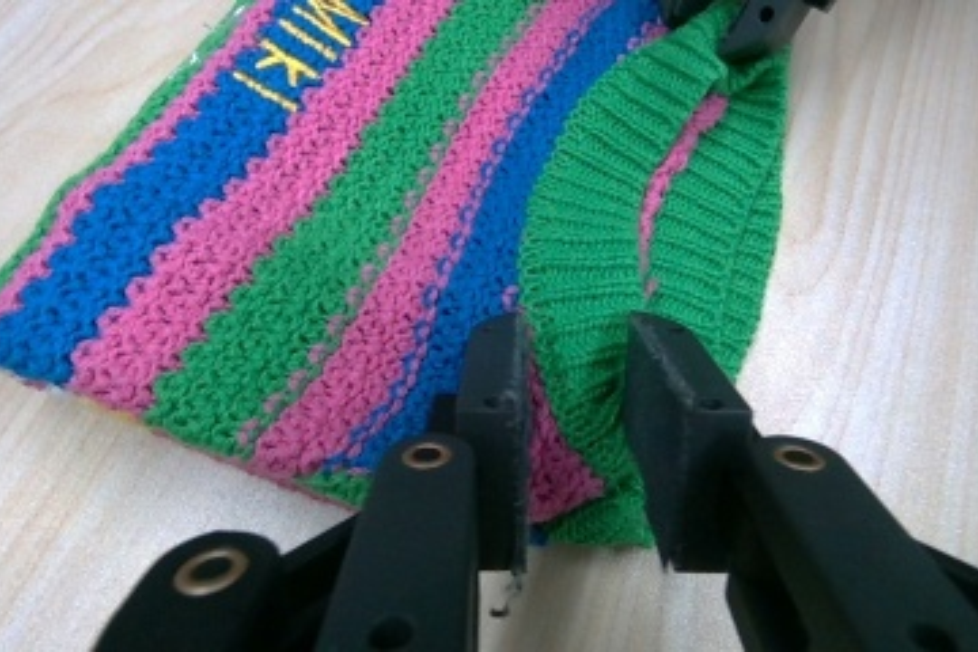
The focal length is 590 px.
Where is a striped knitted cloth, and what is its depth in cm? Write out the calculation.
Location: (406, 169)
Endpoints: (76, 176), (761, 292)
Apparent size = √((761 − 76)² + (292 − 176)²) = 695 px
Physical size ≈ 12.4 cm
Distance = focal length × physical size ÷ apparent size = 590 × 12.4 ÷ 695 = 10.5 cm
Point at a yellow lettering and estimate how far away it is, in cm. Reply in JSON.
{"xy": [278, 58], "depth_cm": 11.1}
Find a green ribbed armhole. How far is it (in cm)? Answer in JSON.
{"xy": [582, 292], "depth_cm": 10.4}
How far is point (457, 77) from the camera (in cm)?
12.2
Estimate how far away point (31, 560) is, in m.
0.106
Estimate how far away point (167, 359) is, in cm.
8.6
